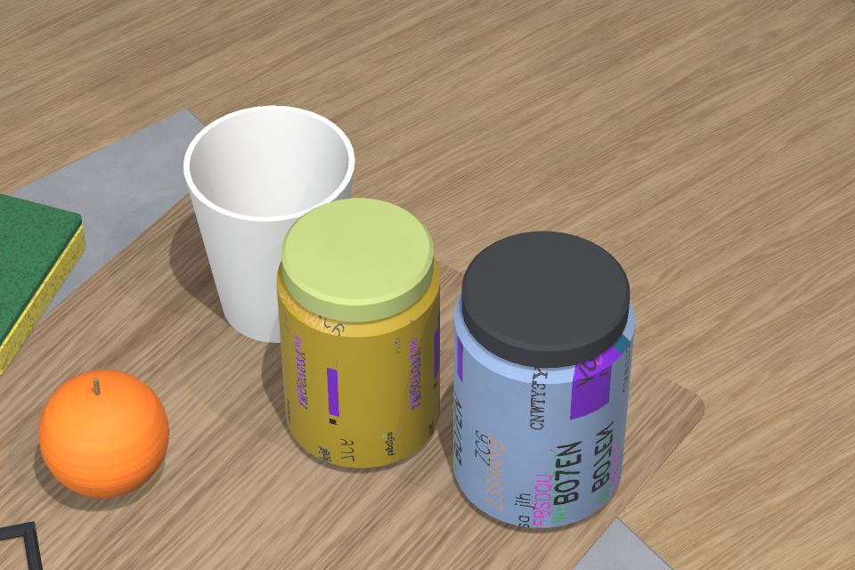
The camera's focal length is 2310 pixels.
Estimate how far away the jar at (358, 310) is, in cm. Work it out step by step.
Actual size ≈ 13.4 cm
Endpoints: (358, 199), (358, 467)
Size in pixels = 467 − 199 = 268 px
Depth = focal length × actual size / size in pixels = 2310 × 13.4 / 268 = 115.5 cm
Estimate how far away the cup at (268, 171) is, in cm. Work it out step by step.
Actual size ≈ 9.9 cm
Endpoints: (215, 283), (299, 108)
Size in pixels = √((299 − 215)² + (283 − 108)²) = 194 px
Depth = focal length × actual size / size in pixels = 2310 × 9.9 / 194 = 117.9 cm
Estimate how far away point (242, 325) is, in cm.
120.2
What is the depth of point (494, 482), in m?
1.097
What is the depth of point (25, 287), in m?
1.199
